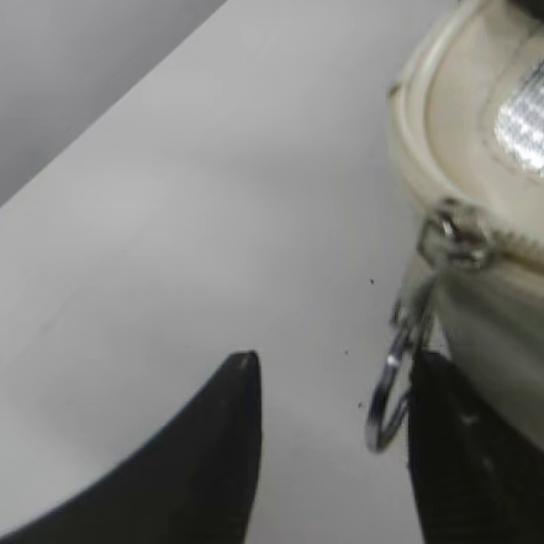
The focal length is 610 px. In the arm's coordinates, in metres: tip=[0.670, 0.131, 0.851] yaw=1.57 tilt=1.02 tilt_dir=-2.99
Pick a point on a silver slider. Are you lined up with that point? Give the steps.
Silver slider: at (458, 233)
Where the gripper would land if lowered straight down: (401, 508)
Gap right in the image: about 0.028 m
Gap up in the image: about 0.008 m
Image right, in the arm's axes = (cos(yaw), sin(yaw)) = (cos(1.57), sin(1.57)) = (0.001, 1.000)
Image up, in the arm's axes = (-sin(yaw), cos(yaw)) = (-1.000, 0.001)
Move = gap right * image right + gap up * image up = 0.028 * (0.001, 1.000) + 0.008 * (-1.000, 0.001) = (-0.008, 0.028) m
Goal = tip + move = (0.670, 0.131) + (-0.008, 0.028) = (0.662, 0.159) m
Length of the move = sqrt((-0.008)^2 + 0.028^2) = 0.029 m
Lined up (within 0.02 m)? 0.029 >= 0.02, so no
